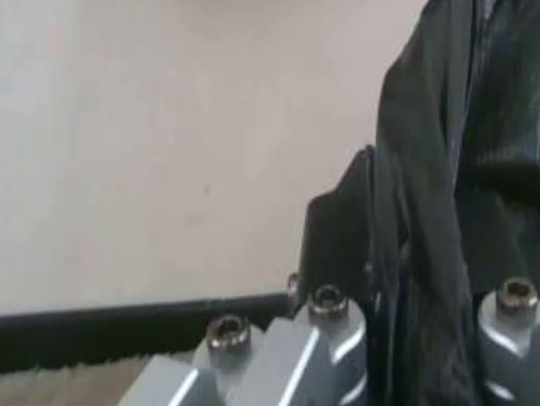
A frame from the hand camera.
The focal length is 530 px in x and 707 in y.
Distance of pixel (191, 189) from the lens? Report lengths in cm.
56.8 centimetres
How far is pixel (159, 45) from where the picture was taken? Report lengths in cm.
49.2 centimetres
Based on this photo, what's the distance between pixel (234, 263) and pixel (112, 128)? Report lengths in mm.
183 millimetres
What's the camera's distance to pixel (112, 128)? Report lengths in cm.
52.1 centimetres
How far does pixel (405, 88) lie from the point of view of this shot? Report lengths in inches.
5.2 inches
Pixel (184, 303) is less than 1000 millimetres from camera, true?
yes
